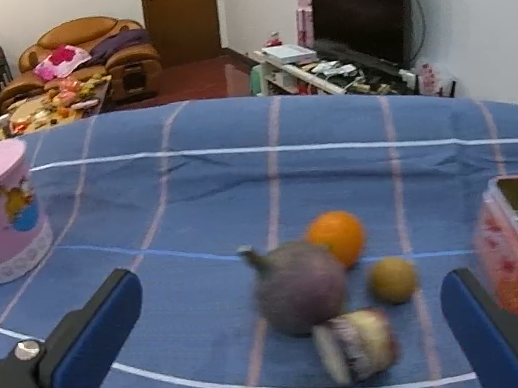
- From the camera's view, does putting your hand on the left side of the purple fruit seen at <301, 281> and pushing move the purple fruit seen at <301, 281> toward the small yellow-green fruit seen at <393, 278>? Return JSON.
- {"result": "yes"}
- Placing cropped thumbnails of the purple fruit seen at <301, 281> and the small yellow-green fruit seen at <393, 278> side by side in their original left-to-right order, which would be at the right end, the purple fruit seen at <301, 281> or the small yellow-green fruit seen at <393, 278>? Return JSON.
- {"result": "the small yellow-green fruit"}
